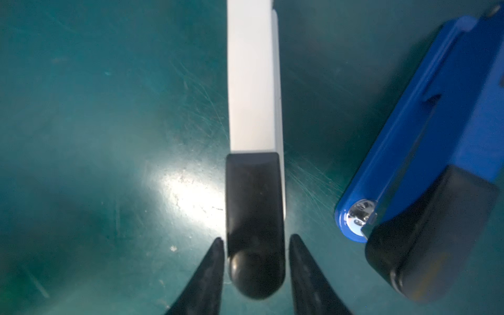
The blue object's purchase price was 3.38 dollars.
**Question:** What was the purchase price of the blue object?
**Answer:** 3.38 dollars

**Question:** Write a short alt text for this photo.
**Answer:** A gripper's dark fingers close in on a white and black object beside a blue and black stapler on a dark green surface.

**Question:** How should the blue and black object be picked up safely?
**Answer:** Grip it gently by its sides.

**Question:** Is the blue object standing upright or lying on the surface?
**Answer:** It is lying on the surface.

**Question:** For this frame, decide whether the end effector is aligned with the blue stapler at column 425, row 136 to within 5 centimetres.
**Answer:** no

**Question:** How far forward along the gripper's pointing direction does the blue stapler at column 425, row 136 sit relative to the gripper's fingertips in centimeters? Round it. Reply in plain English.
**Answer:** Depth-wise, along the approach, the blue stapler at column 425, row 136 lies in front of the fingers by 3 centimetres.

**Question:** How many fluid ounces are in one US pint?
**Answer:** 16 fluid ounces

